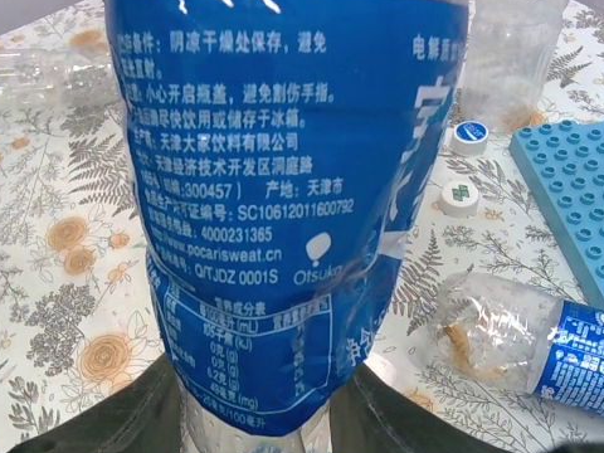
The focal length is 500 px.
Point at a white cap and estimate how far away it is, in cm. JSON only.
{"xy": [459, 198], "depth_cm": 38.9}
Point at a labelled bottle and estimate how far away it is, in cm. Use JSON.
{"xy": [519, 339], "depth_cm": 27.4}
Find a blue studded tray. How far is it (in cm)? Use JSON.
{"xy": [597, 178], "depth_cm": 36.3}
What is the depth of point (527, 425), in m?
0.297
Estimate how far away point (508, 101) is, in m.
0.408
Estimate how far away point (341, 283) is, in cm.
7.9
